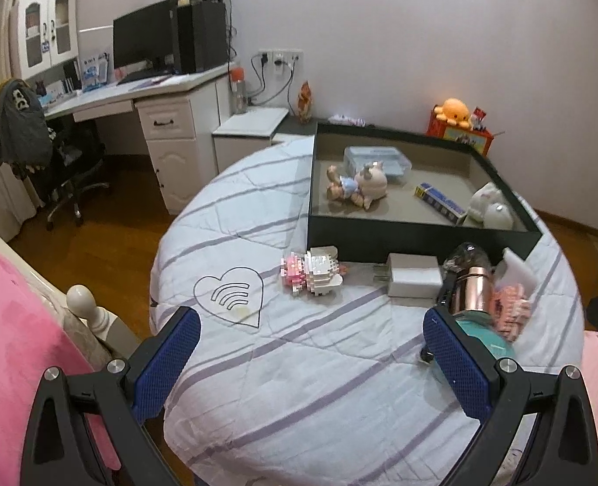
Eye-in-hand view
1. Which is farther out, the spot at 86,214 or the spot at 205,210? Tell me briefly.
Farther: the spot at 86,214
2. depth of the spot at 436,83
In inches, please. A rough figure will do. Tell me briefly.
Looks like 44in.
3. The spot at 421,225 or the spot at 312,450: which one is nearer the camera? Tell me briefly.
Looks like the spot at 312,450.
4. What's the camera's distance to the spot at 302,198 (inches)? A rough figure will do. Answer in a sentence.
It's about 13in away.
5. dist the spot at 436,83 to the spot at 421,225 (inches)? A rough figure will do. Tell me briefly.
Close to 54in.
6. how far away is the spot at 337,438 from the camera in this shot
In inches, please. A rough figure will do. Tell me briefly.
6in, roughly.
